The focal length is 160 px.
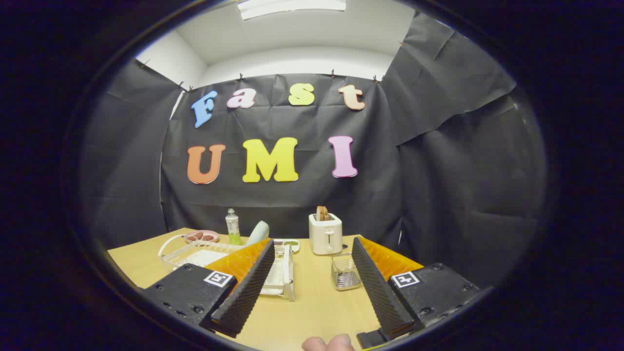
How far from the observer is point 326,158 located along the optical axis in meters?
0.956

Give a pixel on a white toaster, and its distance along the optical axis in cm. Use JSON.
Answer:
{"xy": [325, 235], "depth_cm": 57.7}

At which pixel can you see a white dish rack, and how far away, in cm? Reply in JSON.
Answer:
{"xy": [195, 253], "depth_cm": 40.2}

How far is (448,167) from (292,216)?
35.73 inches

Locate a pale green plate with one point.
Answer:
(258, 232)

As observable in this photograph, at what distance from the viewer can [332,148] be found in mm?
966

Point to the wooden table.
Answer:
(317, 307)

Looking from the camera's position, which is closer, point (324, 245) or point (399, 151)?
point (324, 245)

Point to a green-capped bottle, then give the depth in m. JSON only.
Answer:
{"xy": [233, 226], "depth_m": 0.598}

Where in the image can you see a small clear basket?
[345, 273]

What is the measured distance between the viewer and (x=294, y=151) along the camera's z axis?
93.1 centimetres

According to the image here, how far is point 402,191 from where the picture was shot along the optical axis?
0.953 meters

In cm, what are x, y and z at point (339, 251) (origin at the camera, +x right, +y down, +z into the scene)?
(9.4, 34.3, 58.9)

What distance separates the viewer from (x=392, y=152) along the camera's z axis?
0.986 meters

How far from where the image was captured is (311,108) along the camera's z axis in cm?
95.1

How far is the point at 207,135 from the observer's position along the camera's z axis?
32.94 inches

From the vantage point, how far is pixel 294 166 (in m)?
0.924

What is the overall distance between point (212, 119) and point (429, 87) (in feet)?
4.628

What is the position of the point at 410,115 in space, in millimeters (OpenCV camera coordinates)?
(600, -474, 791)

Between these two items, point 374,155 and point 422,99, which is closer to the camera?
point 422,99

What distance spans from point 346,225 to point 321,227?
16.40 inches

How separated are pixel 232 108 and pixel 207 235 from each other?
94.4 cm
